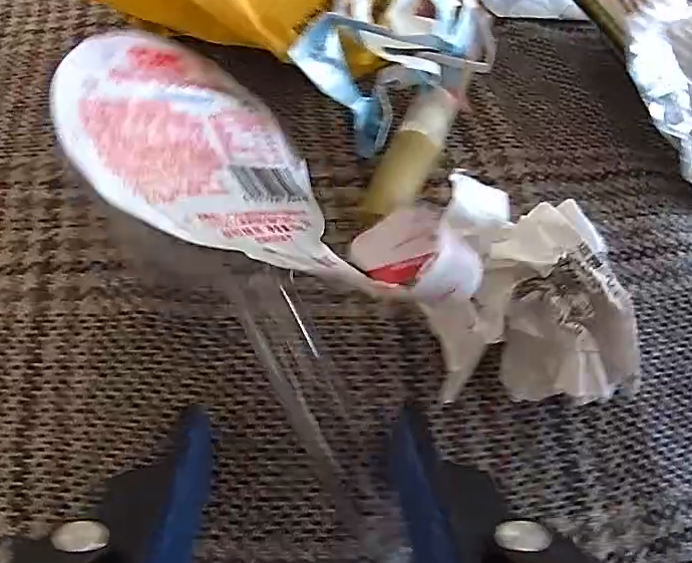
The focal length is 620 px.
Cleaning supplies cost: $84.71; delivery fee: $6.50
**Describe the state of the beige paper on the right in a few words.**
Crumpled up

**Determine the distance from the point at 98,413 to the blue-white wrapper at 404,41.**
About 11.3cm.

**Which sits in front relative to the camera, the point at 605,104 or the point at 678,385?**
Closer: the point at 678,385

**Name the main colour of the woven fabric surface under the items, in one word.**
Brown

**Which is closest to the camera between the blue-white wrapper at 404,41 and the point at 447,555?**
I'd say the point at 447,555.

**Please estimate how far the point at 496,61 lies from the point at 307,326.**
~12.0cm

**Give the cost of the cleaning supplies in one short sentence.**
The cleaning supplies cost $84.71.

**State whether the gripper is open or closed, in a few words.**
It is open

